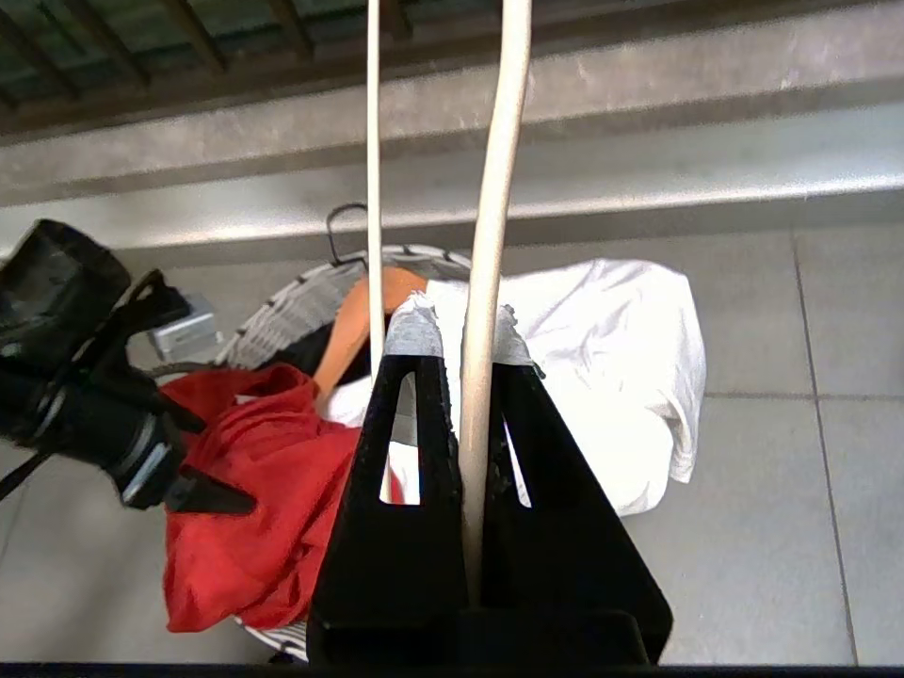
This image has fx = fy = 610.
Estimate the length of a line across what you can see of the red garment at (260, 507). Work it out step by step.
True size ~ 20.6 cm
Endpoints: (260, 372), (260, 627)
Size in pixels = 627 - 372 = 255 px
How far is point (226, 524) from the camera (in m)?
0.446
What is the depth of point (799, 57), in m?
0.585
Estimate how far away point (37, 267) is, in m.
0.306
